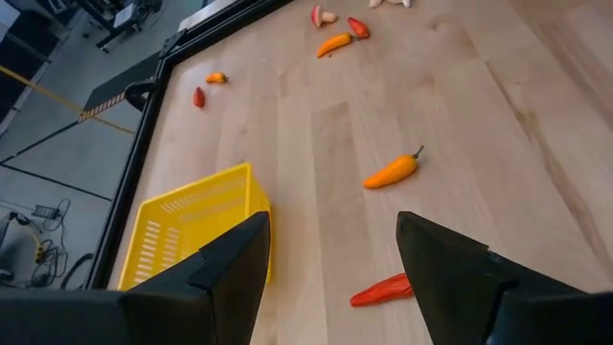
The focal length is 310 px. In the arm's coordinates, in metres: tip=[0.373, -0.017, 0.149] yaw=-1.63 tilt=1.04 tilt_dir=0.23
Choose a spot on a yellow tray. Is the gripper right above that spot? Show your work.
Yellow tray: at (186, 217)
Going straight down, the gripper lands at: (419, 315)
Error right in the image ≈ -0.235 m
Error up in the image ≈ 0.123 m
Image right, in the arm's axes = (cos(yaw), sin(yaw)) = (cos(-1.63), sin(-1.63)) = (-0.059, -0.998)
Image up, in the arm's axes = (-sin(yaw), cos(yaw)) = (0.998, -0.059)
Move = error right · image right + error up · image up = -0.235 · (-0.059, -0.998) + 0.123 · (0.998, -0.059) = (0.137, 0.227) m
Goal = tip + move = (0.373, -0.017) + (0.137, 0.227) = (0.510, 0.210) m
Distance to move = √(0.137² + 0.227²) = 0.265 m
Lined up (within 0.02 m)? 0.265 ≥ 0.02, so no
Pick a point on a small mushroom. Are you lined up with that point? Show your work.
Small mushroom: at (322, 17)
Going straight down, the gripper lands at: (419, 315)
Error right in the image ≈ -0.049 m
Error up in the image ≈ 0.397 m
Image right, in the arm's axes = (cos(yaw), sin(yaw)) = (cos(-1.63), sin(-1.63)) = (-0.059, -0.998)
Image up, in the arm's axes = (-sin(yaw), cos(yaw)) = (0.998, -0.059)
Move = error right · image right + error up · image up = -0.049 · (-0.059, -0.998) + 0.397 · (0.998, -0.059) = (0.399, 0.025) m
Goal = tip + move = (0.373, -0.017) + (0.399, 0.025) = (0.772, 0.008) m
Distance to move = √(0.399² + 0.025²) = 0.400 m
Lined up (within 0.02 m)? 0.400 ≥ 0.02, so no
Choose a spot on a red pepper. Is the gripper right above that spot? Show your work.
Red pepper: at (358, 27)
Going straight down, the gripper lands at: (419, 315)
Error right in the image ≈ -0.001 m
Error up in the image ≈ 0.337 m
Image right, in the arm's axes = (cos(yaw), sin(yaw)) = (cos(-1.63), sin(-1.63)) = (-0.059, -0.998)
Image up, in the arm's axes = (-sin(yaw), cos(yaw)) = (0.998, -0.059)
Move = error right · image right + error up · image up = -0.001 · (-0.059, -0.998) + 0.337 · (0.998, -0.059) = (0.336, -0.019) m
Goal = tip + move = (0.373, -0.017) + (0.336, -0.019) = (0.709, -0.036) m
Distance to move = √(0.336² + (-0.019)²) = 0.337 m
Lined up (within 0.02 m)? 0.337 ≥ 0.02, so no
